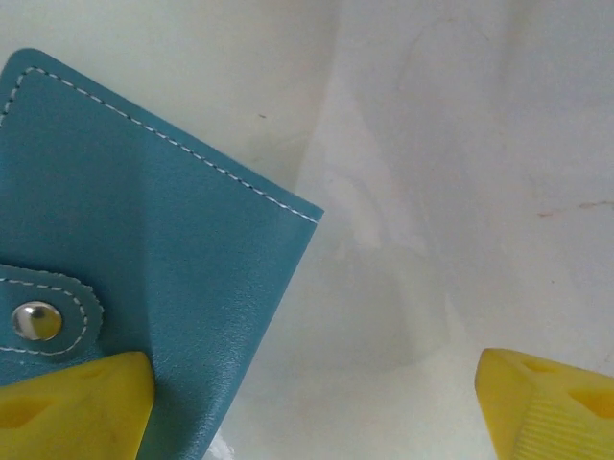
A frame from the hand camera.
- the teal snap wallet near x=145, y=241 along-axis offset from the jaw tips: 0.8 centimeters
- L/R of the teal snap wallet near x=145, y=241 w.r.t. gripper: left
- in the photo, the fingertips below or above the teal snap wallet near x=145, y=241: below
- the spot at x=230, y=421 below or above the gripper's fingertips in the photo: below
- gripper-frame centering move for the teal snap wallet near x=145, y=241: left 3.9 centimeters; up 3.2 centimeters
